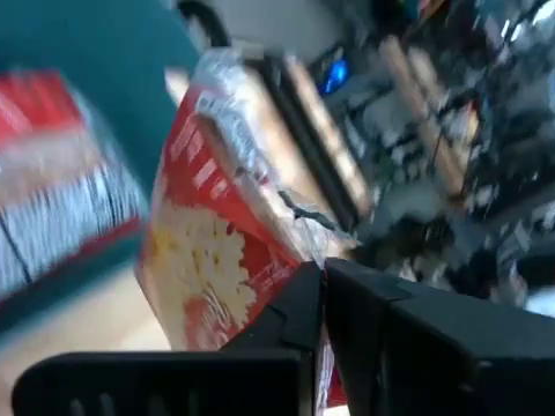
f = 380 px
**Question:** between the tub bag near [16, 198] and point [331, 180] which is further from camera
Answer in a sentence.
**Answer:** For the tub bag near [16, 198] versus point [331, 180], the deeper object is point [331, 180].

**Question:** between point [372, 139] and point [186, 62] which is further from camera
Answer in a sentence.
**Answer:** For point [372, 139] versus point [186, 62], the deeper object is point [372, 139].

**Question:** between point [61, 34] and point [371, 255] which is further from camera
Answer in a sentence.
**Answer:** For point [61, 34] versus point [371, 255], the deeper object is point [371, 255].

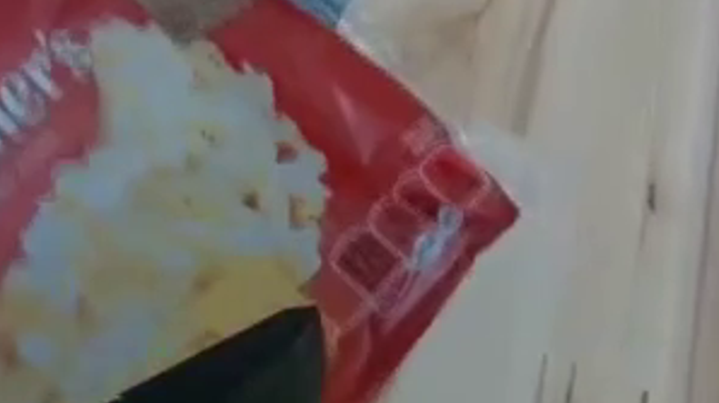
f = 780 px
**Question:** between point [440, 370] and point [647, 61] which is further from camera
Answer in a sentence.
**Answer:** For point [440, 370] versus point [647, 61], the deeper object is point [647, 61].

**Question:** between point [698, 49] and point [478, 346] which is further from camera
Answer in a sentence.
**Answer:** For point [698, 49] versus point [478, 346], the deeper object is point [698, 49].

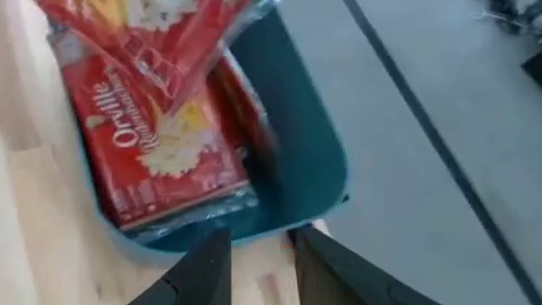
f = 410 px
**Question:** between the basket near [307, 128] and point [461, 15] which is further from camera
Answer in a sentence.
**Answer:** For the basket near [307, 128] versus point [461, 15], the deeper object is point [461, 15].

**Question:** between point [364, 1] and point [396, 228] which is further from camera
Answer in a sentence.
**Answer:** For point [364, 1] versus point [396, 228], the deeper object is point [364, 1].

